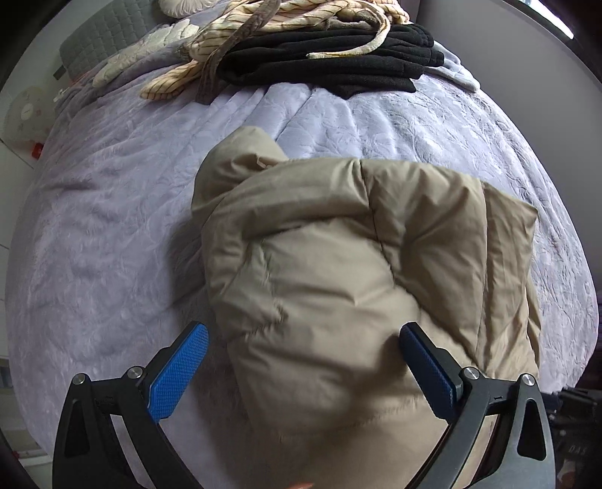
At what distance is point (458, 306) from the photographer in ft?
0.390

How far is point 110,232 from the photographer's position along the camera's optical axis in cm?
30.3

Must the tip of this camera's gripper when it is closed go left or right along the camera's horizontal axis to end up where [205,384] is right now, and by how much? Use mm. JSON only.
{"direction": "left", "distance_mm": 101}

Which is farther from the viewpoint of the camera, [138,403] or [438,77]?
[438,77]

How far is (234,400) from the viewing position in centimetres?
19.5

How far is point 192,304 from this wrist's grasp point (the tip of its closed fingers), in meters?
0.153

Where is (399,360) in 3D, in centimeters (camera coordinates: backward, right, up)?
(-11.1, 5.4, -5.8)

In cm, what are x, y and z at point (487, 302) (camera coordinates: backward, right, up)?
(-11.6, 12.5, -3.2)

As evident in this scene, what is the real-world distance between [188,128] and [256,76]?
0.544 ft

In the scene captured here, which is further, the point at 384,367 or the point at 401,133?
the point at 401,133

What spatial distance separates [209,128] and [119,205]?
21.4 cm

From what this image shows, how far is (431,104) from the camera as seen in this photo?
32.3 centimetres

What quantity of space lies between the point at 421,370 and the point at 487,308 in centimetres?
8.0

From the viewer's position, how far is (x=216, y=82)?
0.347m

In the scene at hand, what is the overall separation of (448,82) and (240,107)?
18.16 inches

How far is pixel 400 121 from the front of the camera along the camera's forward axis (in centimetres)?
31.8

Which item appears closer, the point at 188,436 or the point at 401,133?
the point at 188,436

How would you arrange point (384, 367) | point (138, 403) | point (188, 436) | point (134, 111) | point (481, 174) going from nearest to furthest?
point (138, 403) → point (384, 367) → point (188, 436) → point (481, 174) → point (134, 111)

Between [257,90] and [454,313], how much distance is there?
0.466m

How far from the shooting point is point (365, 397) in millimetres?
105

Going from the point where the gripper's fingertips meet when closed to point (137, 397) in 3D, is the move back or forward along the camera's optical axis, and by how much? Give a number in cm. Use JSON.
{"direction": "back", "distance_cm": 8.0}

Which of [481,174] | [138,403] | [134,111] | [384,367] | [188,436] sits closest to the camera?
[138,403]

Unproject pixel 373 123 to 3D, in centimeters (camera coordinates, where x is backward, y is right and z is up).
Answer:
(-32.1, 11.6, 21.3)

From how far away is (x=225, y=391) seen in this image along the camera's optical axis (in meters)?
0.199

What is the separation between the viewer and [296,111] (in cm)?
33.4

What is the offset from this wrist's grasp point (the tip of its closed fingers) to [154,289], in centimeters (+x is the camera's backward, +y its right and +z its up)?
(-10.5, -17.5, -0.6)

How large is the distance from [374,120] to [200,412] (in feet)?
1.556
